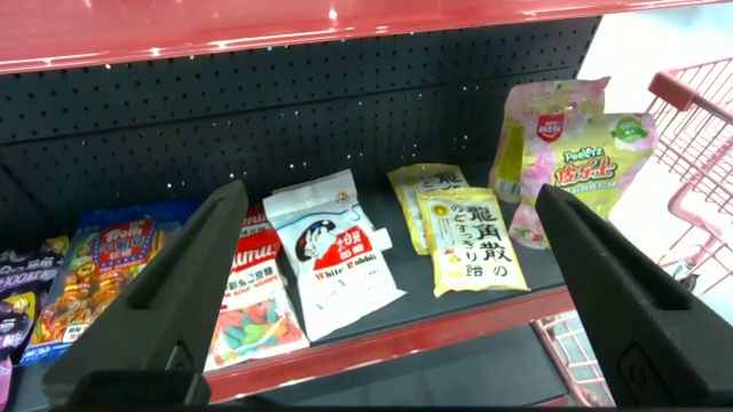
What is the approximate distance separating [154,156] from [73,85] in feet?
0.418

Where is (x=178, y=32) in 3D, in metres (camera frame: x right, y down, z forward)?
(-0.087, -0.083, 0.172)

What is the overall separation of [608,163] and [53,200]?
796mm

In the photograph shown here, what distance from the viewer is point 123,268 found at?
20.01 inches

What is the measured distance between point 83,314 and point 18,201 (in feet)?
0.762

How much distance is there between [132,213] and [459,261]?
50.1 centimetres

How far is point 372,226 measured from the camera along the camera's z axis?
55.3cm

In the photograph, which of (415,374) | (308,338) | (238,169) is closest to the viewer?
(308,338)

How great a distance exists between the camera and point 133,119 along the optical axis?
20.33 inches

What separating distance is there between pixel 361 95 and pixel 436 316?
0.346m

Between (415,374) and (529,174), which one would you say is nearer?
(529,174)

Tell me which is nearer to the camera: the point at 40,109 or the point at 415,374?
the point at 40,109

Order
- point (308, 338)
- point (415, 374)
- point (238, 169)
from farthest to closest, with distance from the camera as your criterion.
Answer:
point (415, 374) → point (238, 169) → point (308, 338)

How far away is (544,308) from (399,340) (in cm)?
22.0

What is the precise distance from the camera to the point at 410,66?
22.58 inches

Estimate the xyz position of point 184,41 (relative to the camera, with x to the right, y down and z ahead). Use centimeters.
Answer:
(-8.4, -7.9, 17.4)

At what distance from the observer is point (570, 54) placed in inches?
24.70

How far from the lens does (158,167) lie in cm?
57.2

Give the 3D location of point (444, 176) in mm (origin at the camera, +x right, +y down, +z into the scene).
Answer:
(138, -62, 662)

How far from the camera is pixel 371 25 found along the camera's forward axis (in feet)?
0.620

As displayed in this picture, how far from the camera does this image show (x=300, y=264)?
508 millimetres

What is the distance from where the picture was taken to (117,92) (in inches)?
19.27

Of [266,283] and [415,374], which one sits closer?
[266,283]
